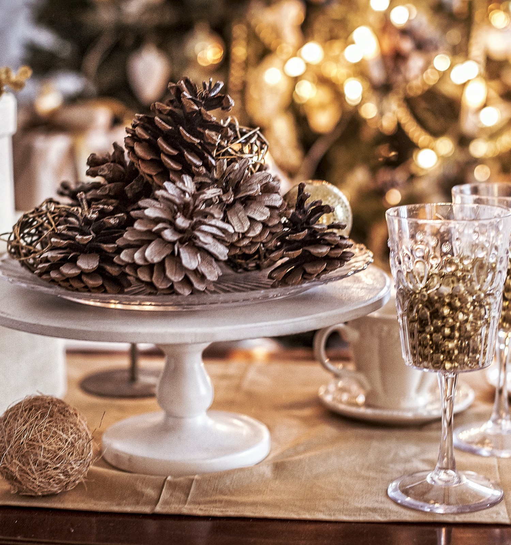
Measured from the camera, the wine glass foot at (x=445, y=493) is 83.7cm away.
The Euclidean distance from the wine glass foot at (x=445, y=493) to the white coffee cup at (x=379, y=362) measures 17.9cm.
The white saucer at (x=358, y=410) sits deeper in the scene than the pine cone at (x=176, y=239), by 18.5cm.
